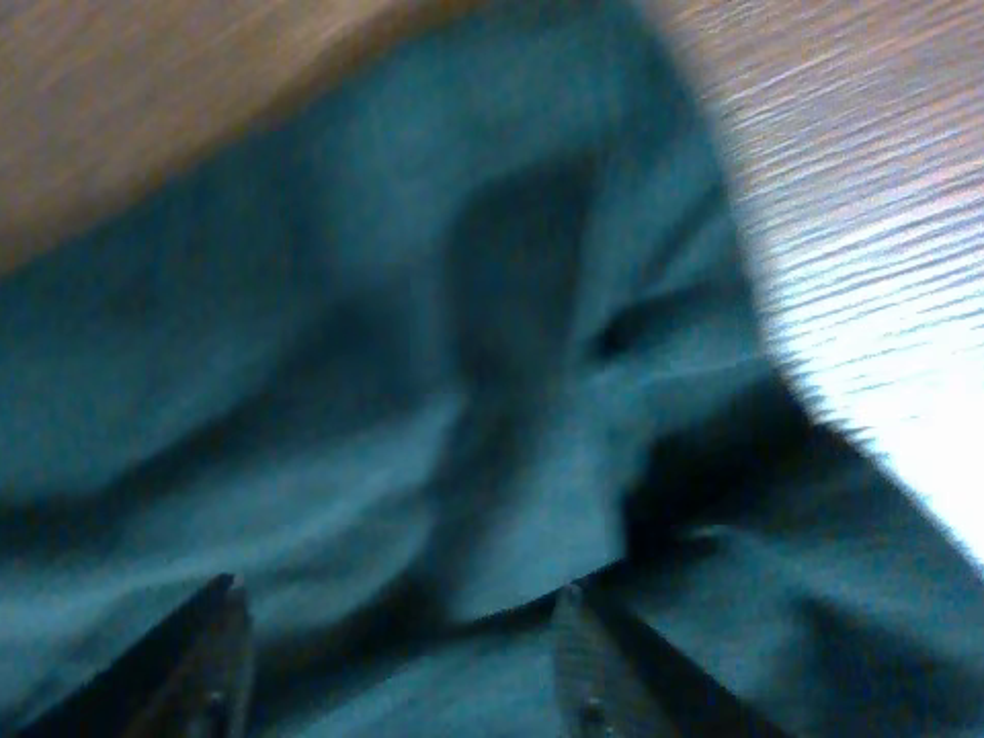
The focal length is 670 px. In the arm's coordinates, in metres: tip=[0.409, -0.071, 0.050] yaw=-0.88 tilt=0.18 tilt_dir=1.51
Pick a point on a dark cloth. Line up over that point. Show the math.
Dark cloth: pixel (382, 386)
Spot straight below the gripper: (437, 443)
Offset right in the picture ≈ -0.013 m
Offset up in the picture ≈ 0.013 m
Picture right, in the arm's axes = (cos(yaw), sin(yaw)) = (cos(-0.88), sin(-0.88)) = (0.637, -0.771)
Picture up, in the arm's axes = (-sin(yaw), cos(yaw)) = (0.771, 0.637)
Move = offset right × picture right + offset up × picture up = -0.013 × (0.637, -0.771) + 0.013 × (0.771, 0.637) = (0.002, 0.018) m
Target = tip + move = (0.409, -0.071) + (0.002, 0.018) = (0.411, -0.053) m
Length of the move = √(0.002² + 0.018²) = 0.018 m
Lined up already (within 0.02 m)? 0.018 < 0.02, so yes
